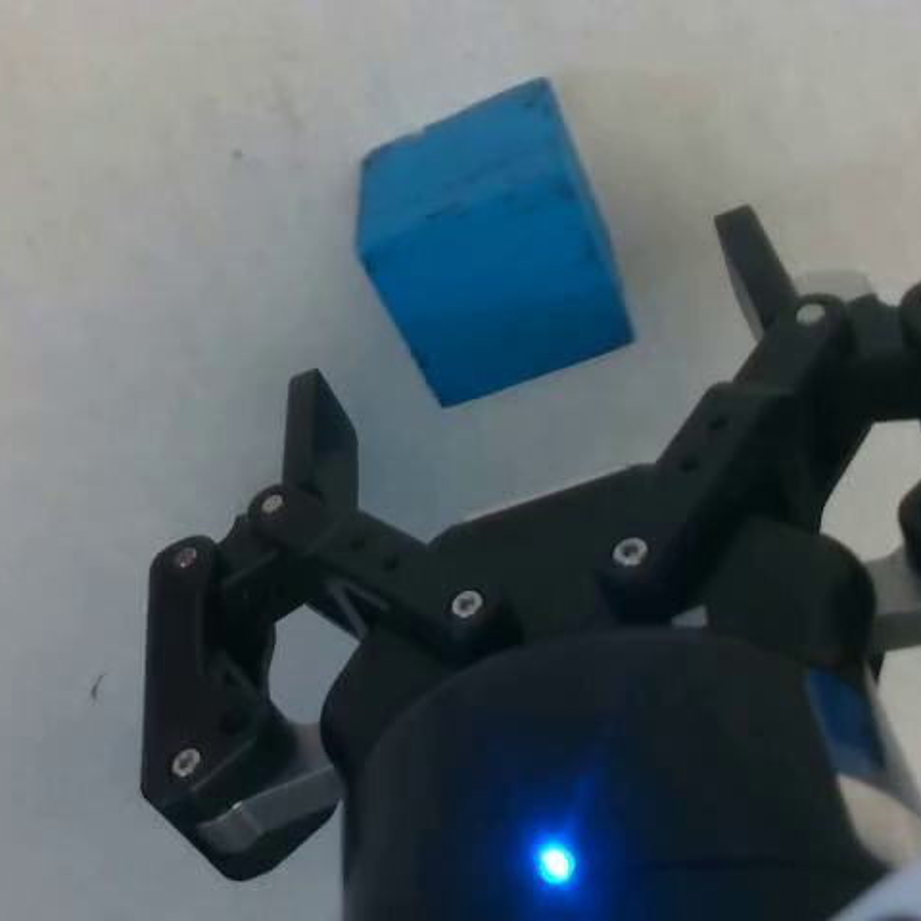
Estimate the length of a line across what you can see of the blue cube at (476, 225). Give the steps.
Physical size: about 6.6 cm
Opposite edges: (437, 123), (534, 376)
Apparent size = sqrt((534 - 437)^2 + (376 - 123)^2) = 271 px
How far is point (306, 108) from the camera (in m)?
0.288
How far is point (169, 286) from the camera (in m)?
0.322
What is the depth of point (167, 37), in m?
0.278
